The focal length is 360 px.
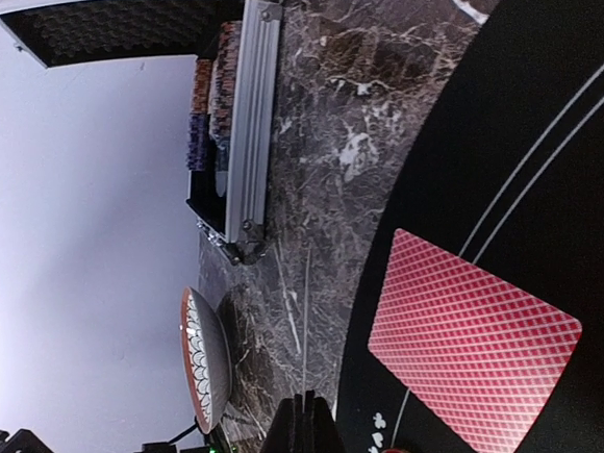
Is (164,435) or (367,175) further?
(164,435)

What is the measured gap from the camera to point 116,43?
351 millimetres

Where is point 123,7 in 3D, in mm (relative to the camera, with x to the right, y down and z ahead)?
(-164, -202, 258)

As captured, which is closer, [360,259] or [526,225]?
[526,225]

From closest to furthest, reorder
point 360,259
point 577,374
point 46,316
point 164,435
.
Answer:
point 577,374, point 360,259, point 46,316, point 164,435

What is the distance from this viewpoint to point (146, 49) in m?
0.385

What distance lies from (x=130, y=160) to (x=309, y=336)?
448 millimetres

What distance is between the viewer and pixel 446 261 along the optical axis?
125 mm

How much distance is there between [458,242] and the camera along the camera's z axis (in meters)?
0.120

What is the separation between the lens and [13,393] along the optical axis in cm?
49.0

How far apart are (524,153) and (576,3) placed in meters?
0.052

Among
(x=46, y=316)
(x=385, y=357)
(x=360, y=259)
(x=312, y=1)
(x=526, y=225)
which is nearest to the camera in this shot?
(x=526, y=225)

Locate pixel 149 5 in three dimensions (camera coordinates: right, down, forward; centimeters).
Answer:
(-14.2, -20.6, 26.8)

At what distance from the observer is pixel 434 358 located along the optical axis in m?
0.127

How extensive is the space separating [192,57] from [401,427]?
1.917 feet

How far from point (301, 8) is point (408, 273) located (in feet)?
0.693

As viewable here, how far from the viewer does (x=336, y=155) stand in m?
0.198

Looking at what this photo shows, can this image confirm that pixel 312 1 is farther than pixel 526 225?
Yes

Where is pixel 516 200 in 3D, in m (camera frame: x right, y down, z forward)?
(0.068, -0.008, 0.099)

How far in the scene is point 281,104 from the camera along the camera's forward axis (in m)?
0.266

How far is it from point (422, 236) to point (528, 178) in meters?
0.052

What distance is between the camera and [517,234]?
0.324 ft

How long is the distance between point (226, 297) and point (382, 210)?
11.62 inches
